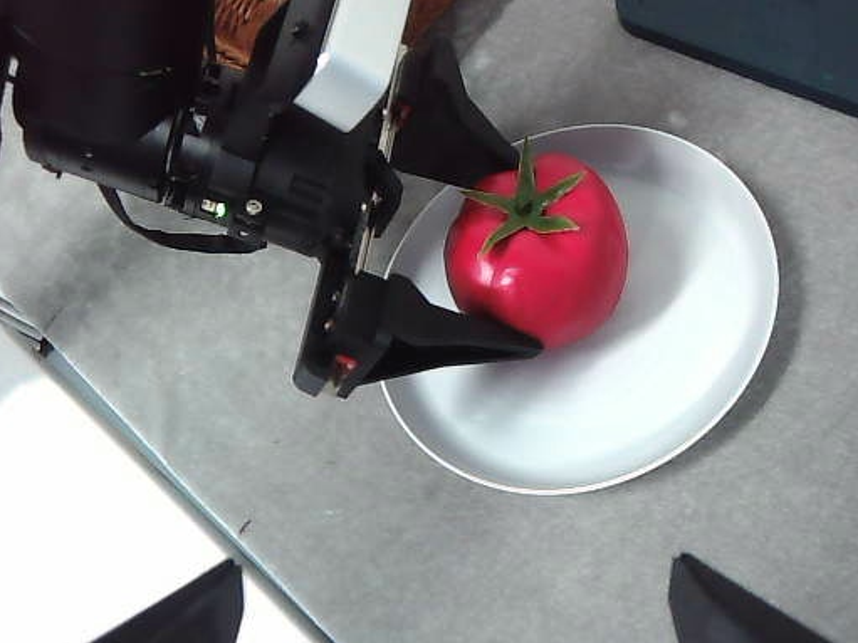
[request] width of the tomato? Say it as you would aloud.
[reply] Seven centimetres.
